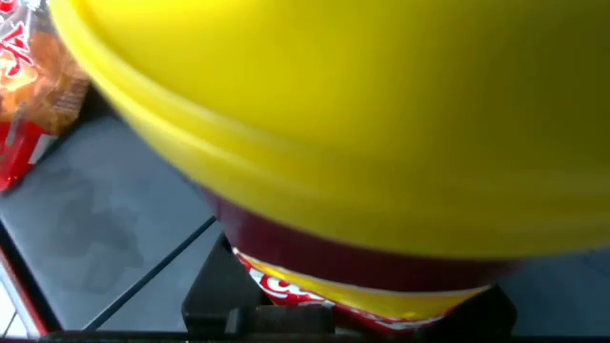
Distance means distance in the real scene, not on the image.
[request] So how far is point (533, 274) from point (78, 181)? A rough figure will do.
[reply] ~38 centimetres
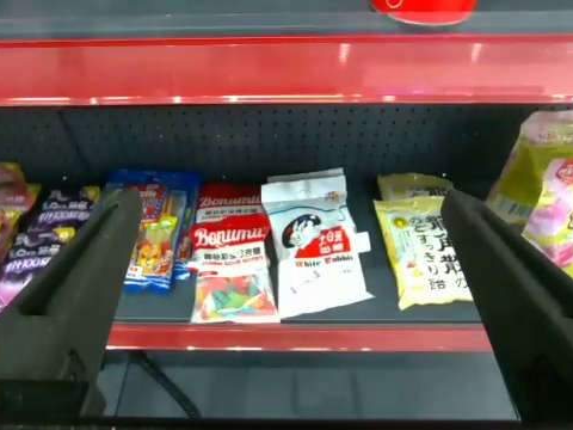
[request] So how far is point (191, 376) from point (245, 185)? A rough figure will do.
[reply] ~48 centimetres
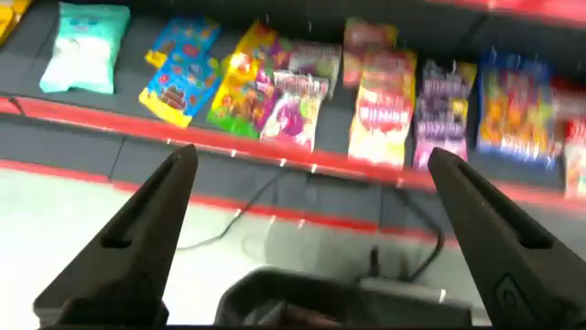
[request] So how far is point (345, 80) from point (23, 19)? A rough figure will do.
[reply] ~71 centimetres
